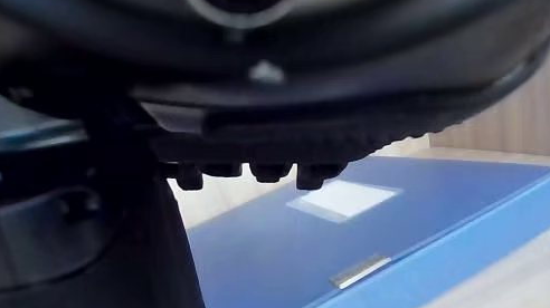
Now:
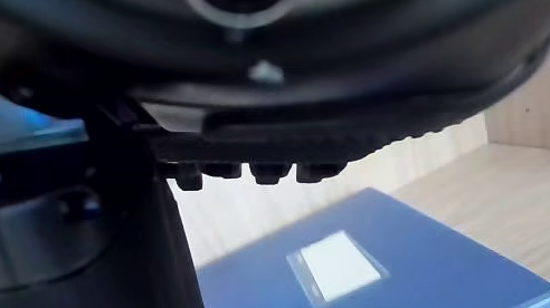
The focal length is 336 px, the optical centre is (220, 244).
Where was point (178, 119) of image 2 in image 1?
on the gripper
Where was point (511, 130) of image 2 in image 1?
hidden
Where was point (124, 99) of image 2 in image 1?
on the gripper
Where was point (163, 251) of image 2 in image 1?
on the gripper
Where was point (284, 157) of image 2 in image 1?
on the gripper
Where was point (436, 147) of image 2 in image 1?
hidden
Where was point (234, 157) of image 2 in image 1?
on the gripper
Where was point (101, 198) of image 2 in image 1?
on the gripper
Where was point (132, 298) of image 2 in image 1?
on the gripper
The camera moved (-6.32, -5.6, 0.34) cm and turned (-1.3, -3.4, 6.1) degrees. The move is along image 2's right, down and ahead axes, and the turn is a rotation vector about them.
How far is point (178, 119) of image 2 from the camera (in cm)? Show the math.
Match in image 1: it moves with the camera, so can't triangulate
Estimated depth ≈ 5.7 cm
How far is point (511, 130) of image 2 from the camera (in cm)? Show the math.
Match in image 1: hidden, so can't triangulate
Estimated depth ≈ 31.6 cm
